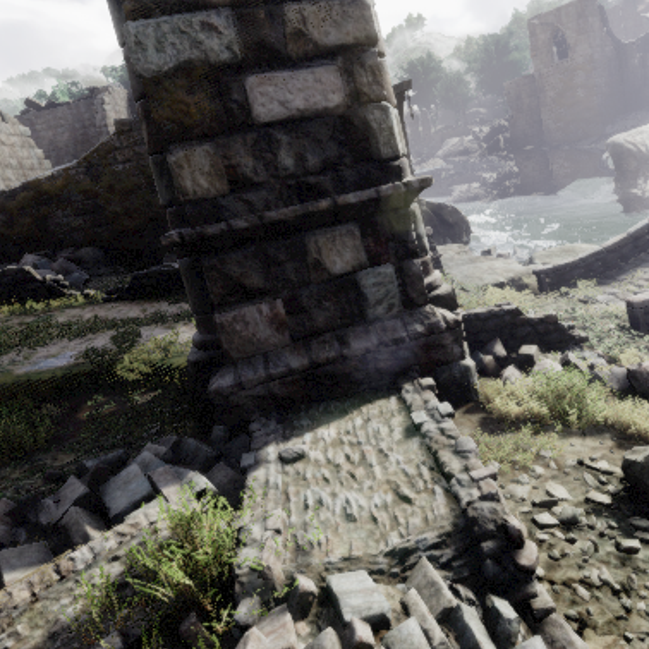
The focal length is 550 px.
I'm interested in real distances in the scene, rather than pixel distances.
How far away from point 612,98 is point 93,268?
147 feet

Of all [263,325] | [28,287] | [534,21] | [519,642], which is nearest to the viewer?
[519,642]

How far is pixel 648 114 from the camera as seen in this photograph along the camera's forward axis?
39.5 m

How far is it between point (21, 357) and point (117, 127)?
10.1 meters

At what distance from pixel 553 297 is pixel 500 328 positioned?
516 cm

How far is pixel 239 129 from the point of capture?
6.04 m

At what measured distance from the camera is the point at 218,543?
4.40 m

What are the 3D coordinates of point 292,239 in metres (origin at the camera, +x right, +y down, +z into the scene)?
(-0.34, -1.01, 6.40)

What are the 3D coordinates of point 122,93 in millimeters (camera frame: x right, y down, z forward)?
(-11941, -14025, 33654)

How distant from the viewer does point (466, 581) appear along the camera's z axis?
12.8 feet

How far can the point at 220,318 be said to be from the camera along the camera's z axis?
6.48 m

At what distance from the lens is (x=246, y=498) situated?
4.90 meters

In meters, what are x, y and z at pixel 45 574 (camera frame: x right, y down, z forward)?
(-1.88, 1.69, 4.30)

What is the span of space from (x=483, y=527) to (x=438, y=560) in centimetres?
39

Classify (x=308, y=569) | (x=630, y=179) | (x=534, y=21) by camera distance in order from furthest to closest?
(x=534, y=21), (x=630, y=179), (x=308, y=569)

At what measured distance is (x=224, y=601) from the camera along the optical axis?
13.6 ft

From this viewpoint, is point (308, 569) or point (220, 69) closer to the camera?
point (308, 569)

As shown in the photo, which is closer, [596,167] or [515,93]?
[596,167]

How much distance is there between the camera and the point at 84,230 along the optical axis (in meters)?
17.2

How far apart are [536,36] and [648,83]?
1065 centimetres

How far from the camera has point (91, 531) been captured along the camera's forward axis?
15.8ft

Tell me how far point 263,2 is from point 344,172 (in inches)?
78.5

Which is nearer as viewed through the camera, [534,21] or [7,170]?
[7,170]
